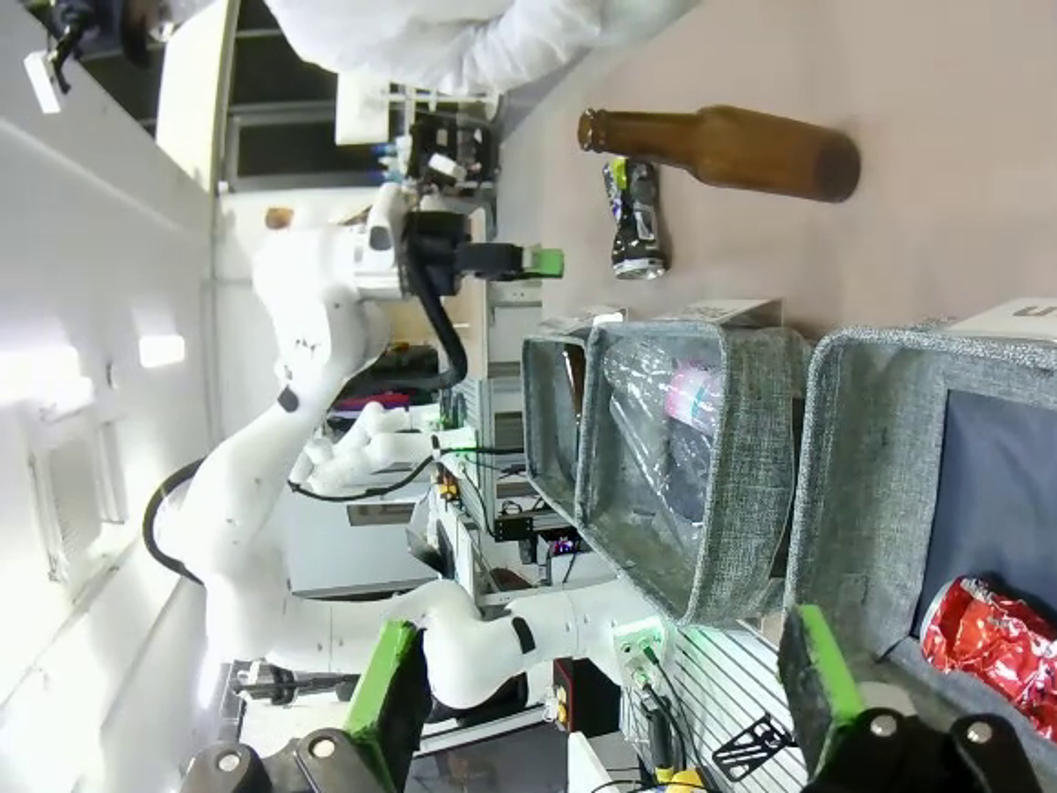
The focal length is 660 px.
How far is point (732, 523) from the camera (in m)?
0.437
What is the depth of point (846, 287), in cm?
43.4
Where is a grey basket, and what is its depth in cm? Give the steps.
Pixel: (732, 583)
Endpoints: (675, 618), (700, 323)
Apparent size = √((700 - 675)² + (618 - 323)²) = 296 px
Physical size ≈ 22.1 cm
Distance from the camera = focal length × physical size / apparent size = 660 × 22.1 / 296 = 49.3 cm
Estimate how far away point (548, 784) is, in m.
3.871
